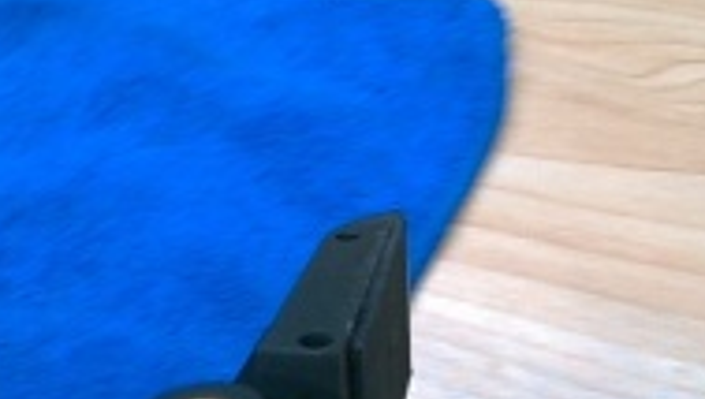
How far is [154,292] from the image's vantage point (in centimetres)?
15.9

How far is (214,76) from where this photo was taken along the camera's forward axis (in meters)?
0.197

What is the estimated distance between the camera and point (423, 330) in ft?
0.484

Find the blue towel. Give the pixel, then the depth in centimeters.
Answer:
[31,177], 18.6 centimeters

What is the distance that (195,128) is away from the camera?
18.7 centimetres

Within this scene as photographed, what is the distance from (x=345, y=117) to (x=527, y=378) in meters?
0.074

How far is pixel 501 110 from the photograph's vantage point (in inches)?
7.08

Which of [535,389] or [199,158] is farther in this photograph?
[199,158]

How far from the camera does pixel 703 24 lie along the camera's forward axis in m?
0.199

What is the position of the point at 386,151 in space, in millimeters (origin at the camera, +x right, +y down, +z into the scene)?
(8, -10, 174)

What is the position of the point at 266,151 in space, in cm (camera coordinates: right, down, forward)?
(-1.7, -1.0, 17.8)

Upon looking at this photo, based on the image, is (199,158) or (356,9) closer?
(199,158)

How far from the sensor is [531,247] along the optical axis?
15.7cm

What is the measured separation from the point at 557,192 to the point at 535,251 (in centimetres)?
1.7

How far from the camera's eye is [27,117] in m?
0.199

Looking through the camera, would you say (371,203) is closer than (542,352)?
No

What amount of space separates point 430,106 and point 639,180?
49mm

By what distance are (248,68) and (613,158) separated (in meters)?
0.087
